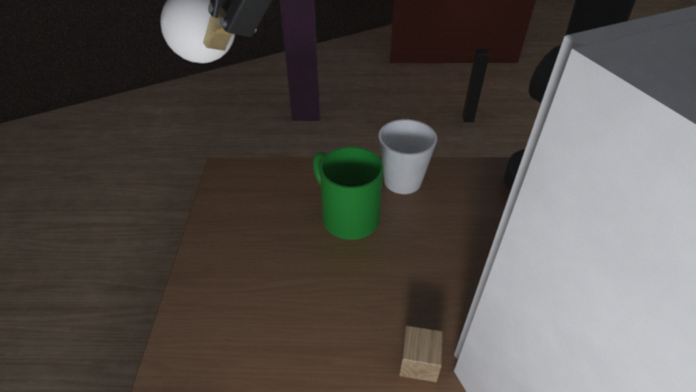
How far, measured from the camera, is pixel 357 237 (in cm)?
62.0

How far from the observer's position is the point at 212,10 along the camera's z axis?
0.229 metres

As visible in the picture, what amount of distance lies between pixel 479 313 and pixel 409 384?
134 mm

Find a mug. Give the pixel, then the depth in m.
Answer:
[349, 203], 0.572 m

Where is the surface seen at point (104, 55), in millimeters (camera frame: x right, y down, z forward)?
(-1143, -658, 2159)

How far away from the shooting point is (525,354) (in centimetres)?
35.3

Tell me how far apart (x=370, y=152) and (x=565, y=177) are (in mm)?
357

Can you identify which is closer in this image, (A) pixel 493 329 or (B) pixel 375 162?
(A) pixel 493 329

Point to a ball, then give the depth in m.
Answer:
[189,29], 0.242 m

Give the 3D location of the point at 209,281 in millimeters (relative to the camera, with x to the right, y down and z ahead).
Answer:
(-173, 106, 574)

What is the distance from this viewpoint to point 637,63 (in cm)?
22.3

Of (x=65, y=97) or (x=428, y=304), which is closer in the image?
(x=428, y=304)

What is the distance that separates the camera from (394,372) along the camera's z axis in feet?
1.609

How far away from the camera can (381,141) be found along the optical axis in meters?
0.635

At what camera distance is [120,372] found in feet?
4.217

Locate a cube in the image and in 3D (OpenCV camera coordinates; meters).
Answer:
[421, 354], at (0.074, 0.160, 0.464)

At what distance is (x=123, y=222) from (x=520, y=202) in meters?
1.672

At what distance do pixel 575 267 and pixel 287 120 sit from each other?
194.6cm

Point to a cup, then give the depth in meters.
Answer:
(405, 166), 0.633 meters

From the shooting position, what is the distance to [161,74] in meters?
2.345

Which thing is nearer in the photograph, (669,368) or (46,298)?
(669,368)
